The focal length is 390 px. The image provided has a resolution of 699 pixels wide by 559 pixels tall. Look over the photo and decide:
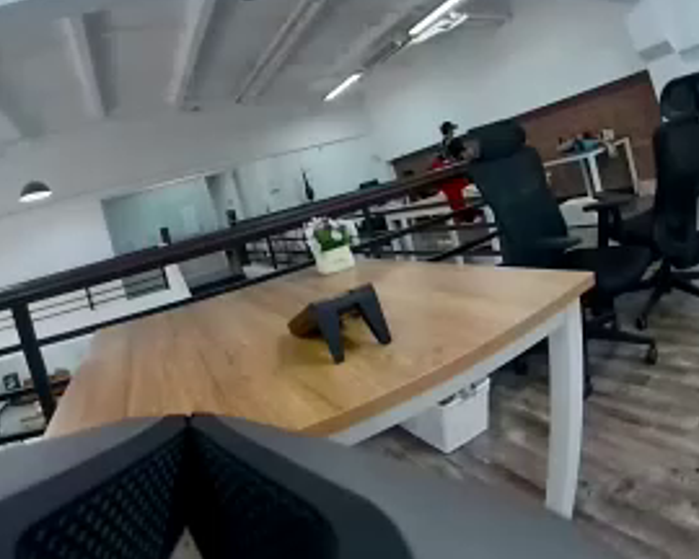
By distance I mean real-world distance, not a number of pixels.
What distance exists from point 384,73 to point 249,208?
3.190 m

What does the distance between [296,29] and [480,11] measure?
244.8cm

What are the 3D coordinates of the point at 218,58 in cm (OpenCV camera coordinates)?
(-174.6, -332.1, 505.9)

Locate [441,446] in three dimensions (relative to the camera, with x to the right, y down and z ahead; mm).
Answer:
(358, 604, 1490)

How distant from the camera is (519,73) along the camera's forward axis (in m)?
4.891

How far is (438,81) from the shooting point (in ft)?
18.565

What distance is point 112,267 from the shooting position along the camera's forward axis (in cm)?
127.9

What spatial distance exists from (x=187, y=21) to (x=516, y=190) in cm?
418.9

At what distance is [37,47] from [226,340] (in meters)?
4.609

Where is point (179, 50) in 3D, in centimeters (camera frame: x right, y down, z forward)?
(-210.8, -315.8, 442.4)

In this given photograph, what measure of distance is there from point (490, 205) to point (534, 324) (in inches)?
49.61

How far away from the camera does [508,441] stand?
1.466 metres

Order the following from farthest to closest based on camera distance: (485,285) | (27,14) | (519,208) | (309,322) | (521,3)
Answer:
(521,3) > (519,208) > (27,14) > (485,285) > (309,322)

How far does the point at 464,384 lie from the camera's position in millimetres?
627

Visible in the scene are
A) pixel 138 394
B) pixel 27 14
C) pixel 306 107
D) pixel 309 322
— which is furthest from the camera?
pixel 306 107

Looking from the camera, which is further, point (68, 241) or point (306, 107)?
point (306, 107)

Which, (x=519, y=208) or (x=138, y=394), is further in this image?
(x=519, y=208)

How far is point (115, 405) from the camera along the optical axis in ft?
1.875

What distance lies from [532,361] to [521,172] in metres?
0.870

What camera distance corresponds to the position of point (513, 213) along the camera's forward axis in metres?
1.828

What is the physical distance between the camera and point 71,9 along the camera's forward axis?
1124 mm

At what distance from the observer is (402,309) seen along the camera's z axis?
2.748ft

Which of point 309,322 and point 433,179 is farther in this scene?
point 433,179
